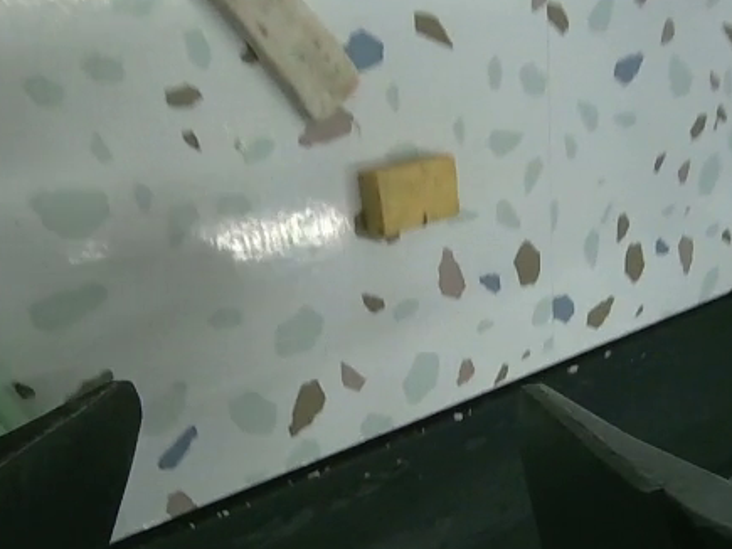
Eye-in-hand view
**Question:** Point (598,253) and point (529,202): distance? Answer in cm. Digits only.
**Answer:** 5.2

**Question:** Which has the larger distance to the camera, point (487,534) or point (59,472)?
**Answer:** point (487,534)

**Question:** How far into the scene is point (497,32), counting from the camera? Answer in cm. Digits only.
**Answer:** 24.4

